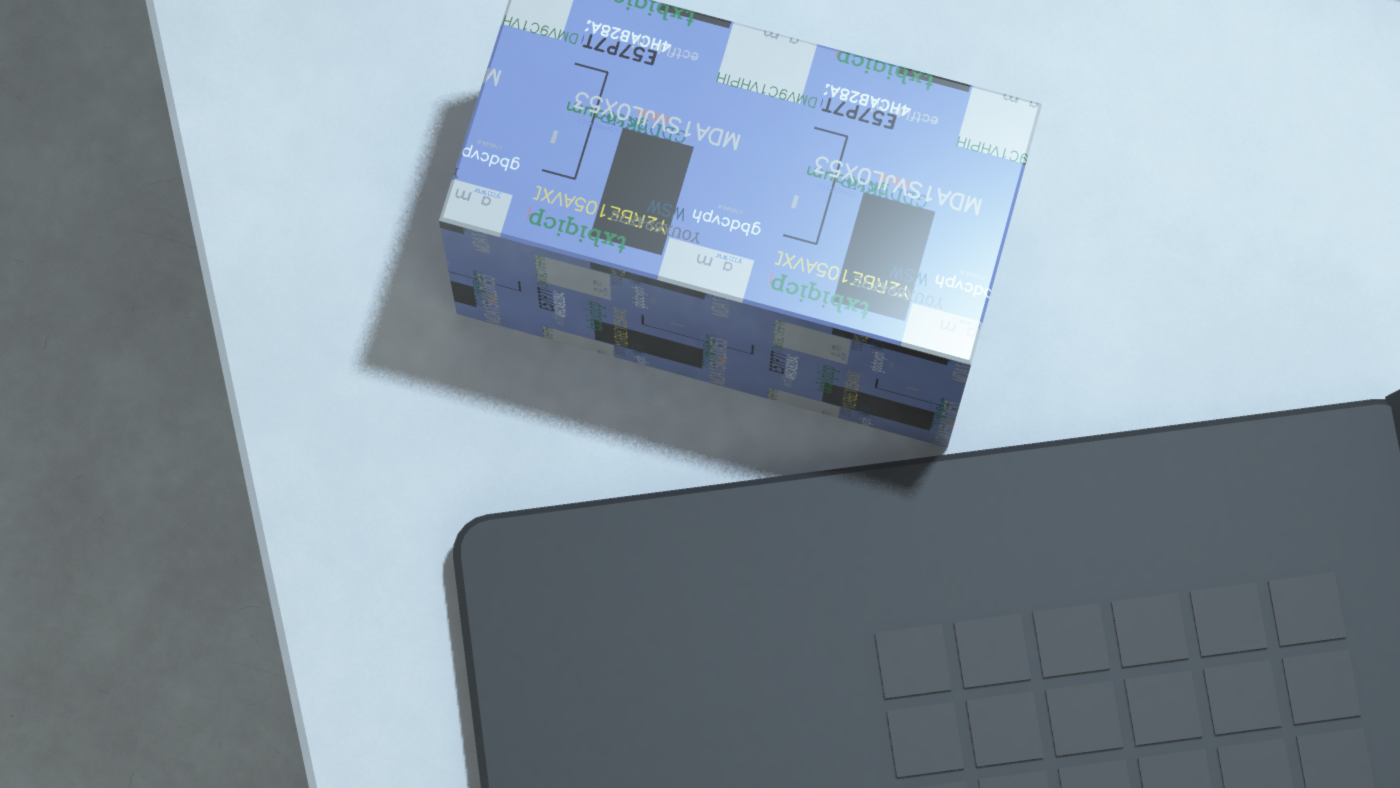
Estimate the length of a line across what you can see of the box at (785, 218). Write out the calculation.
True span ≈ 12.5 cm
Endpoints: (467, 132), (995, 275)
Span in pixels = √((995 - 467)² + (275 - 132)²) = 547 px
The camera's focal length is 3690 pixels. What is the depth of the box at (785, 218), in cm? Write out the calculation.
Depth = focal length × true span / span in pixels = 3690 × 12.5 / 547 = 84.3 cm
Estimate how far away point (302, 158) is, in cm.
92.1
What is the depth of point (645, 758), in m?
0.869
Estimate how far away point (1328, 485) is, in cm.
88.8
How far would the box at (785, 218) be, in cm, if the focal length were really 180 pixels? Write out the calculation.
Depth = focal length × true span / span in pixels = 180 × 12.5 / 547 = 4.1 cm
